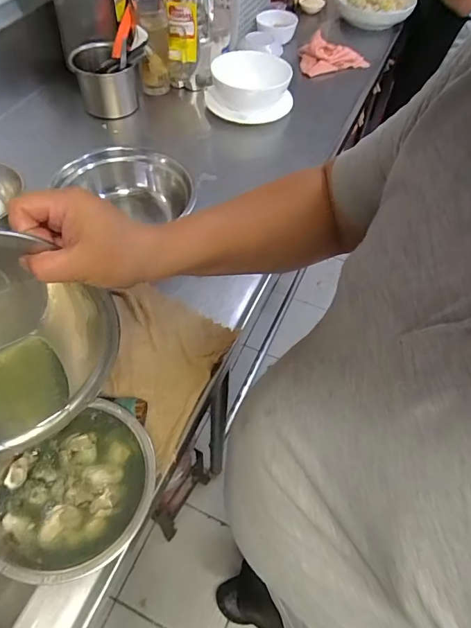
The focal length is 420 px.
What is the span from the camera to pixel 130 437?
1.503 feet

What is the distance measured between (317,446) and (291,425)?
35mm

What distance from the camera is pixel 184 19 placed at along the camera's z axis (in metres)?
0.898

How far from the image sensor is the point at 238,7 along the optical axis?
1.030 m

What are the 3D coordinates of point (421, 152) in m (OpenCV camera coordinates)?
(0.120, -0.105, 0.276)

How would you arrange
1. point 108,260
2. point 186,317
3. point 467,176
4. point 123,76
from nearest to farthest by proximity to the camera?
point 467,176
point 108,260
point 186,317
point 123,76

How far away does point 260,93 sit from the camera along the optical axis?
2.920ft

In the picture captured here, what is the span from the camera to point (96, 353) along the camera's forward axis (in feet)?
1.409

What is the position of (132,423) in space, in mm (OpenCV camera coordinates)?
(-111, 117, 439)

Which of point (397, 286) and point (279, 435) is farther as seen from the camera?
point (279, 435)

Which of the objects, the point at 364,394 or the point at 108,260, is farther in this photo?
the point at 108,260

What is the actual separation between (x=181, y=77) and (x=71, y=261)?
32.56 inches

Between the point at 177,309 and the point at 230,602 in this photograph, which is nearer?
the point at 177,309

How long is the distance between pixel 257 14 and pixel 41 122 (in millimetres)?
657

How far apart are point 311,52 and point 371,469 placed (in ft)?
3.685

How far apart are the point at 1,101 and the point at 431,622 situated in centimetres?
111.3

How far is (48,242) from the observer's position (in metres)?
0.322

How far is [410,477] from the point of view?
0.755ft

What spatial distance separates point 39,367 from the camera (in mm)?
450

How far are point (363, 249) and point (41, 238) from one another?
24.9cm

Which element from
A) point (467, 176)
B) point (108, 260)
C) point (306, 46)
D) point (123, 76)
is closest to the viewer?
point (467, 176)

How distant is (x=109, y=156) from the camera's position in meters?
0.709

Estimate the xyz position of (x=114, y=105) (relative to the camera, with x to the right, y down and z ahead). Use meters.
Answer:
(-0.262, -0.450, 0.903)
